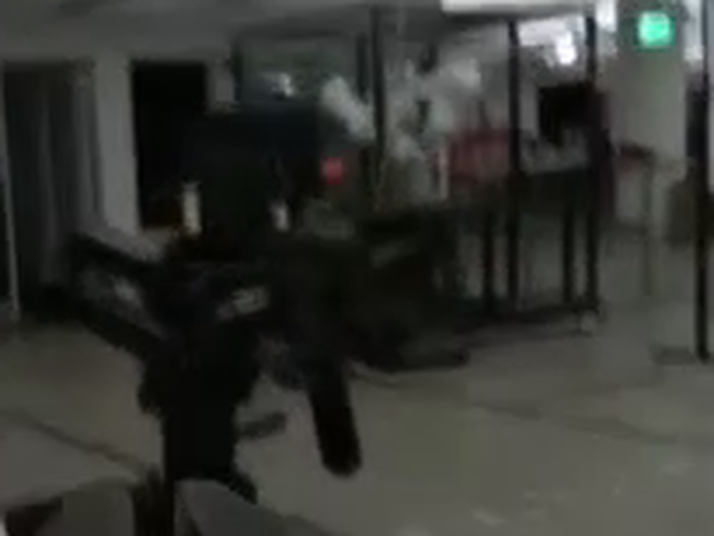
<question>Which is closer to the camera if you compare the point at (353, 513) and the point at (50, 102)?</question>
<answer>The point at (353, 513)</answer>
<question>Which is closer to the camera if you compare the point at (426, 259) and the point at (144, 40)?</question>
<answer>The point at (426, 259)</answer>
<question>How much distance separates the camera from the point at (597, 99)?</question>
<answer>Around 5.79 meters</answer>
